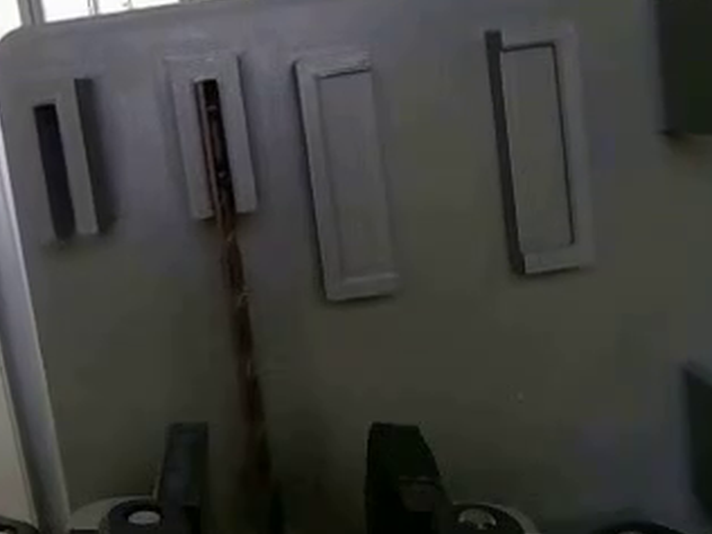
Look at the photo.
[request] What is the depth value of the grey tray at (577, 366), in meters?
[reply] 0.234 meters
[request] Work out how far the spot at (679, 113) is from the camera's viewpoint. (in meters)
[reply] 0.219 meters
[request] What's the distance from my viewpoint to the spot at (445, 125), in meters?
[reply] 0.218 meters
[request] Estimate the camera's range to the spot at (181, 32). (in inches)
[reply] 8.0 inches
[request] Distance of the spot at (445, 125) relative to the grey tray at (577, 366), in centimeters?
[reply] 6.9 centimeters
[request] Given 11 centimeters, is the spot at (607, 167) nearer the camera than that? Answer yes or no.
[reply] No
